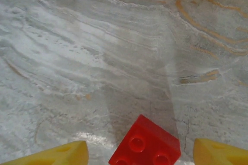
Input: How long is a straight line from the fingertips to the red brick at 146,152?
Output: about 0.4 centimeters
